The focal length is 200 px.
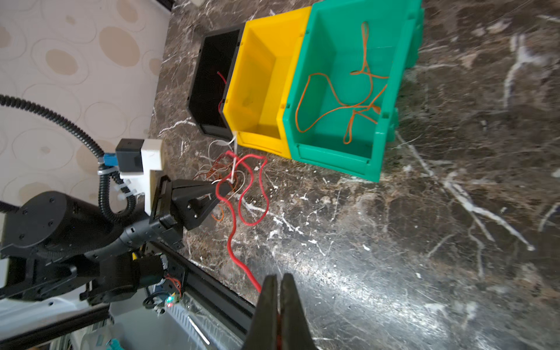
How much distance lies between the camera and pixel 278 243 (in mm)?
324

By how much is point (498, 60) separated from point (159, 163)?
389mm

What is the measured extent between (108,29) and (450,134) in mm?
884

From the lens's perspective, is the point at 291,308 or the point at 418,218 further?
the point at 418,218

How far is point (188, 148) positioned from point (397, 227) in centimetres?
48.1

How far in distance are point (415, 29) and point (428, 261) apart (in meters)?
0.221

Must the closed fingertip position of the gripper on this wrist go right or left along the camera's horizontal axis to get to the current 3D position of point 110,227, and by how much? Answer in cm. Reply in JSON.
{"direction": "left", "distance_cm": 21.8}

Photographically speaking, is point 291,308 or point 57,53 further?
point 57,53

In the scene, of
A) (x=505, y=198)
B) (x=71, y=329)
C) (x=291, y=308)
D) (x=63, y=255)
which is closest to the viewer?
(x=291, y=308)

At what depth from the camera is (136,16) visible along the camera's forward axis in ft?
2.120

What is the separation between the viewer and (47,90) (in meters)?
0.511

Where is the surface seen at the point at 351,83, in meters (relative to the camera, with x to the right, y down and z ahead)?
(0.104, -0.122, 0.283)

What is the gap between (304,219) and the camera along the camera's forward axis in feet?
0.993

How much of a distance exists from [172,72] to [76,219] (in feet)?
1.749

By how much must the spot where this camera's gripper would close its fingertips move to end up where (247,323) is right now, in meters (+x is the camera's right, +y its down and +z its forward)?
(-0.055, 0.191, 0.242)

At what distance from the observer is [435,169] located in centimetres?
22.1

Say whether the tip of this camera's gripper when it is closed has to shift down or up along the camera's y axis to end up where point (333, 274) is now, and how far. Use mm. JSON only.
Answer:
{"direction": "down", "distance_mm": 79}

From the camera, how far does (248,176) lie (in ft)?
1.238

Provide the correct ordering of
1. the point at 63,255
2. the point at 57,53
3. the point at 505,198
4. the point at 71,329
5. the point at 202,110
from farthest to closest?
the point at 71,329, the point at 57,53, the point at 202,110, the point at 63,255, the point at 505,198

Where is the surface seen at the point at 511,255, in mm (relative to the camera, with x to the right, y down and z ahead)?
(217, 71, 182)

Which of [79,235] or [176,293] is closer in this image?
[79,235]

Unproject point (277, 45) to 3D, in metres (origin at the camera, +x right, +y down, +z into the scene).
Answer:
(-0.002, -0.202, 0.331)

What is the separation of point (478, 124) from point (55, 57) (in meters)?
0.890

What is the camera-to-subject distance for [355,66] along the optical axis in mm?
282

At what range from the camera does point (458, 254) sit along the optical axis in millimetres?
202

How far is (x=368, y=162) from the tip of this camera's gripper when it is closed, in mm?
169

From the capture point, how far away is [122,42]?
24.63 inches
